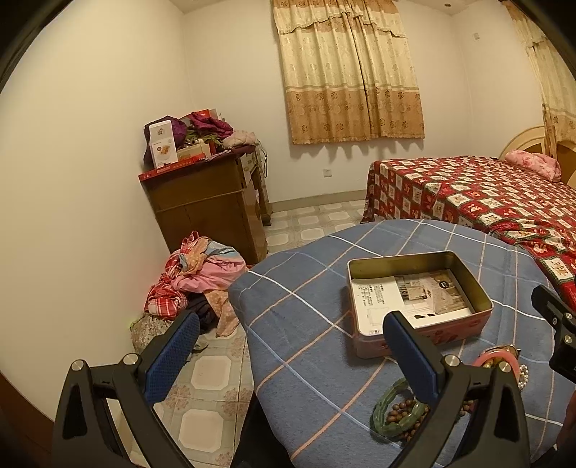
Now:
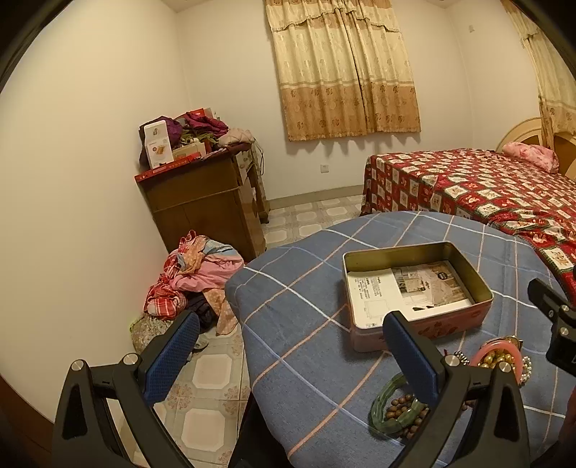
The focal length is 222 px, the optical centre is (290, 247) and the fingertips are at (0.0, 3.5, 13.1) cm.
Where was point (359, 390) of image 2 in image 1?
[360, 396]
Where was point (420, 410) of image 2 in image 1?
[420, 415]
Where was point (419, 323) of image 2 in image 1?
[420, 331]
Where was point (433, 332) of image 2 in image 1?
[434, 340]
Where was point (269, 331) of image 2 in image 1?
[273, 336]
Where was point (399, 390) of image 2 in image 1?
[400, 395]
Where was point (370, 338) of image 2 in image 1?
[373, 344]
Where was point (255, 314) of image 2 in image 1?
[260, 318]
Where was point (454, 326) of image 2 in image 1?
[454, 334]
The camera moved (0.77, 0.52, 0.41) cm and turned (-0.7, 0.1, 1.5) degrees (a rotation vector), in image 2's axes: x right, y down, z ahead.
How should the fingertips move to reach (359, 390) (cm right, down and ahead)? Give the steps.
Match in image 1: (360, 396)
Lens distortion: too large to triangulate
Depth by eye ~ 18.9 cm
Right of the camera ~ 7.2 cm
Down from the camera ~ 15.0 cm
Offset = (right, down, depth) - fingertips = (7.2, 15.0, 18.9) - (0.0, 3.5, 13.1) = (7.2, 11.5, 5.8) cm
Between the fingers? no
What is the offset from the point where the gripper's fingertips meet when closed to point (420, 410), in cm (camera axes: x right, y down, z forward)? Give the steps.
Match in image 1: (420, 415)
Lens distortion: too large to triangulate
Depth by eye ~ 14.1 cm
Right of the camera ~ 12.5 cm
Down from the camera ~ 15.7 cm
Offset = (right, down, depth) - fingertips = (12.5, 15.7, 14.1) - (0.0, 3.5, 13.1) = (12.5, 12.2, 1.0) cm
Between the fingers? no
